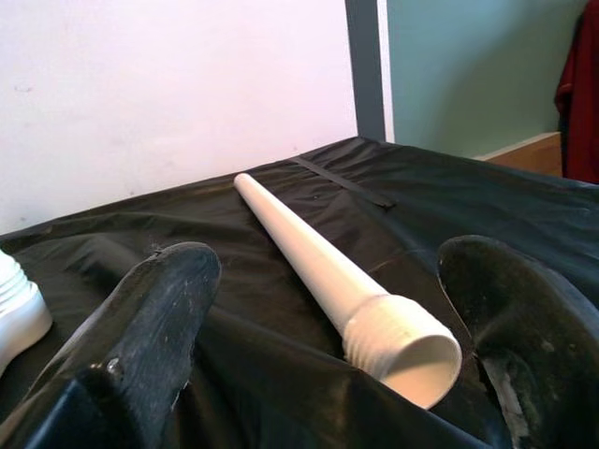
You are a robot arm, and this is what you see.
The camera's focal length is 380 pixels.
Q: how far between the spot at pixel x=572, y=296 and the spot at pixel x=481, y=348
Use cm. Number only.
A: 2.4
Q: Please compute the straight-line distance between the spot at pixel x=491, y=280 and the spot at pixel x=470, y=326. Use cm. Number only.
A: 1.6
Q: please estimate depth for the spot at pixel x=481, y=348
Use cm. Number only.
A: 8.2
